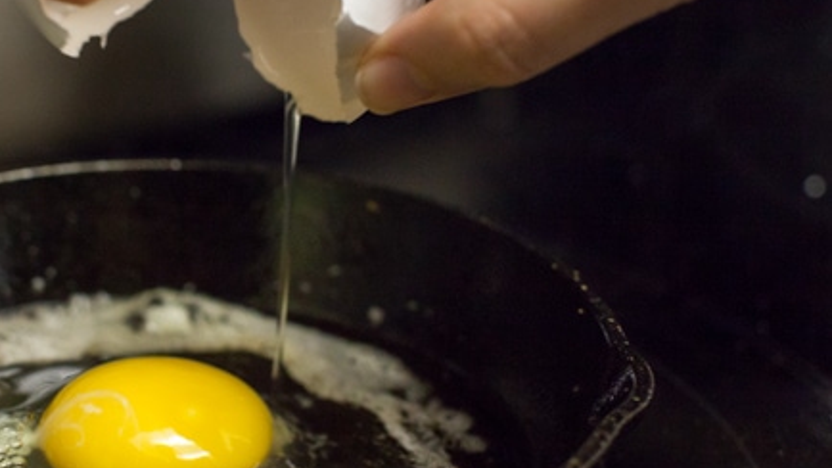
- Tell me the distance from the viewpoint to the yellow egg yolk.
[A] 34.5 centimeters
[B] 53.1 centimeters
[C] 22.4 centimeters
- [A]
